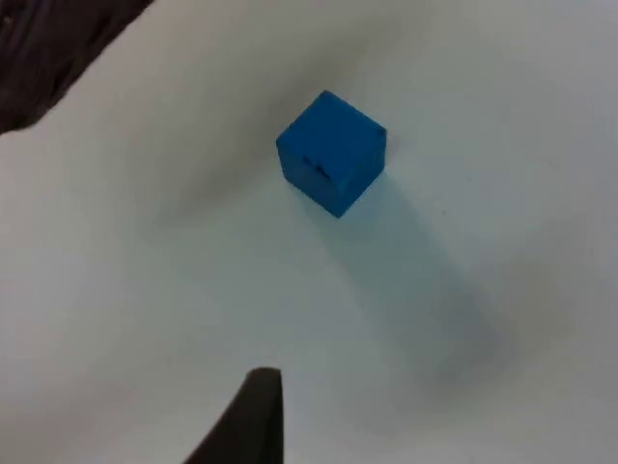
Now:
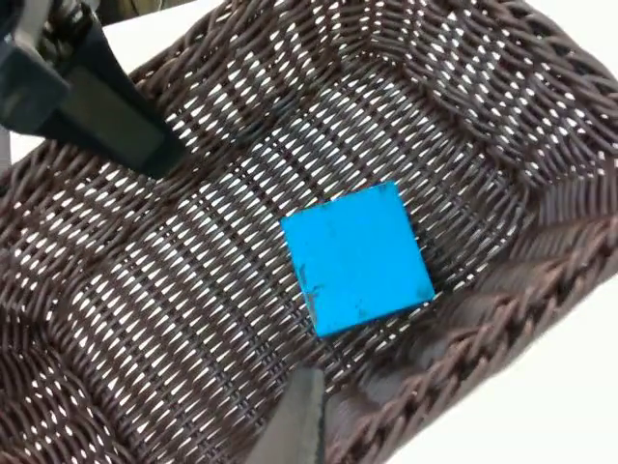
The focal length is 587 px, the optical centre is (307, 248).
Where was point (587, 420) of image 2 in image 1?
[451, 97]
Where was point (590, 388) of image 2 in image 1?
[450, 69]
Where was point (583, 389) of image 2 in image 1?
[443, 71]
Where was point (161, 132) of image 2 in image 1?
out of view
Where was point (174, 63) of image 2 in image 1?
out of view
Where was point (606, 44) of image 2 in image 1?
out of view
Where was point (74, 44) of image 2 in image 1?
out of view
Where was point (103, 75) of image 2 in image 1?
out of view
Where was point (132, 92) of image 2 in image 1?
out of view
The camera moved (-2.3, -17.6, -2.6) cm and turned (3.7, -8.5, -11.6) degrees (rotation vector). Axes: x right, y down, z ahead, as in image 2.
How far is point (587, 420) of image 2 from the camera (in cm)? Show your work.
In image 1: (451, 97)
Lens distortion: small
Without the rotation = (451, 97) rotated by (-3.7, 8.5, 11.6) degrees = (570, 172)
Parallax in y = 172 - 420 = -248 px
Pixels from centre = 172 - 248 = -76 px
Depth = (focal length * move down - pixels from centre * move ahead) / parallax = (587 * (-17.6) - (-76) * (-2.6)) / (-248) = (-10331.2 - 197.6) / (-248) = -10528.8 / (-248) = 42.5 cm
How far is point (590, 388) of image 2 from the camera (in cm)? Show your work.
In image 1: (450, 69)
Lens distortion: small
Without the rotation = (450, 69) rotated by (-3.7, 8.5, 11.6) degrees = (574, 144)
Parallax in y = 144 - 388 = -244 px
Pixels from centre = 144 - 248 = -104 px
Depth = (focal length * move down - pixels from centre * move ahead) / parallax = (587 * (-17.6) - (-104) * (-2.6)) / (-244) = (-10331.2 - 270.4) / (-244) = -10601.6 / (-244) = 43.4 cm
